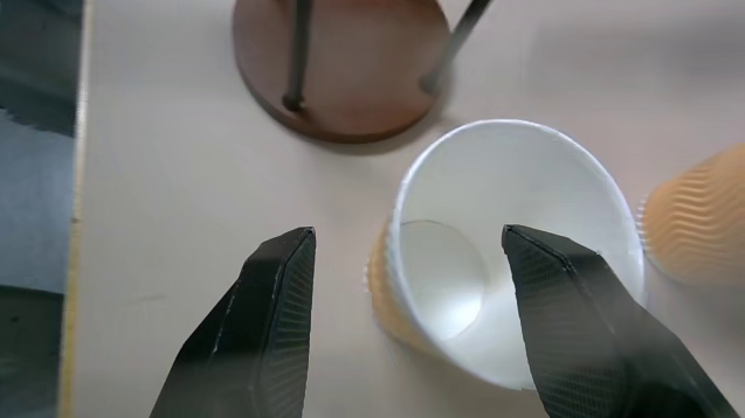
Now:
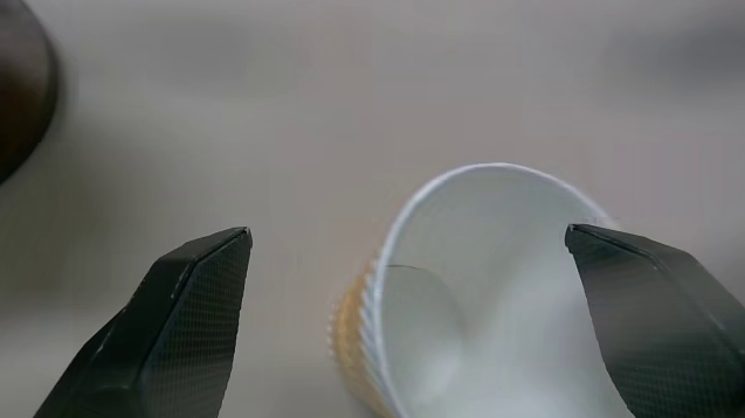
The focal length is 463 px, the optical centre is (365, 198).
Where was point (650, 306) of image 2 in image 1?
on the gripper
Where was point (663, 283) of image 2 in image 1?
on the gripper
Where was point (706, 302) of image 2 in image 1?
on the gripper
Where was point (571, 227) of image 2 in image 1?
on the gripper
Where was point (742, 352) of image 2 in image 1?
on the gripper
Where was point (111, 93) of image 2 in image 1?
[459, 57]
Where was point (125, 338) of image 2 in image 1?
on the gripper
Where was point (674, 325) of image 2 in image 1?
on the gripper
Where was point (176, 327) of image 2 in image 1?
on the gripper
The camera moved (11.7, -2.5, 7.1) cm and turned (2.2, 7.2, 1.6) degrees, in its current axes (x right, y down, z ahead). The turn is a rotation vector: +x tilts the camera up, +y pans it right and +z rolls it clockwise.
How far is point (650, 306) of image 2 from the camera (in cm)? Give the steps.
Same point in image 1: it moves with the camera, so can't triangulate
Depth ≈ 7.4 cm
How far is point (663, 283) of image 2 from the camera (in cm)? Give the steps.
Same point in image 1: it moves with the camera, so can't triangulate
Depth ≈ 7.1 cm
